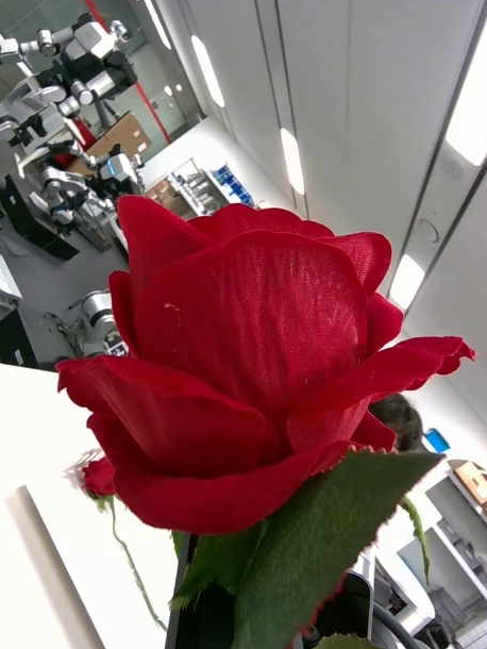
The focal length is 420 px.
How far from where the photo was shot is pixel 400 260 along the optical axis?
14.024 feet

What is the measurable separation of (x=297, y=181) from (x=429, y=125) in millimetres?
2773

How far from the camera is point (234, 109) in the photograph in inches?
228.56

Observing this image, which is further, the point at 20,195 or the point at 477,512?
the point at 477,512

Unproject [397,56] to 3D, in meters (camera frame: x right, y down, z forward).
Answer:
(0.968, -1.688, 2.590)

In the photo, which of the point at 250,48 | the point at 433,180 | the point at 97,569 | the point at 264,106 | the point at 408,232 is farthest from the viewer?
the point at 264,106

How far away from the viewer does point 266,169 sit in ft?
20.508

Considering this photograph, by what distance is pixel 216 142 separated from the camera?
6.395 m

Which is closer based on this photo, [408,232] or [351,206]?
[408,232]

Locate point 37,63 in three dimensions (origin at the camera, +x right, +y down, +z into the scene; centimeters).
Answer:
(-197.9, -251.6, 390.0)

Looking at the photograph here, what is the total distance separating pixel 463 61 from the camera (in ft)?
7.227

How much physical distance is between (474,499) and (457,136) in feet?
13.177

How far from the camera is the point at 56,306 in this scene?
3024 mm

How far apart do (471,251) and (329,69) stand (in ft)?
6.011

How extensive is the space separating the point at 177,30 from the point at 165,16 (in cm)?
22.1

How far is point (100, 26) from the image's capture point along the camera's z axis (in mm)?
2352

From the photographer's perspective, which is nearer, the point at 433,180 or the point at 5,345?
the point at 5,345

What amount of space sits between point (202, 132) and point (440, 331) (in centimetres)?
455.4

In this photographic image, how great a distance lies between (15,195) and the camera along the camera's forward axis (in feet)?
10.952

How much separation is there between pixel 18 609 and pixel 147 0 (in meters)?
7.106

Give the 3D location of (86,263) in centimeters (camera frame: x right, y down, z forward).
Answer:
(-165.5, -64.6, 435.9)

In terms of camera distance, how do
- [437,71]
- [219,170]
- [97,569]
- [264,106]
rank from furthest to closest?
[219,170], [264,106], [437,71], [97,569]

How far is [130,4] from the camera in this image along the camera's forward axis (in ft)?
18.701
